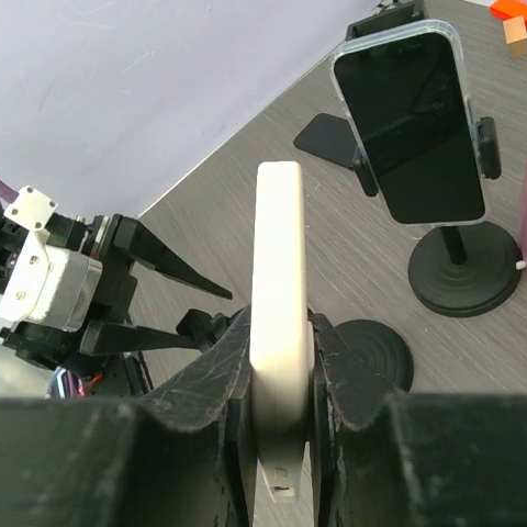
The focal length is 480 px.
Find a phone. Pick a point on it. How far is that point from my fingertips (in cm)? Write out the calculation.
Where the fingertips would meet: at (284, 318), depth ≈ 14.9 cm
Phone: at (396, 66), depth ≈ 26.9 cm
Ahead = object depth − fingertip depth = 26.9 − 14.9 = 12.0 cm
Right of the fingertips ≈ 6.1 cm
Down from the fingertips ≈ -13.0 cm
Total distance = √(ahead² + right² + down²) = √(12.0² + 6.1² + (-13.0)²) = 18.7 cm
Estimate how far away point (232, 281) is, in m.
0.647
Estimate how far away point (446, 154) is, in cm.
30.8
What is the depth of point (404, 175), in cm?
33.2
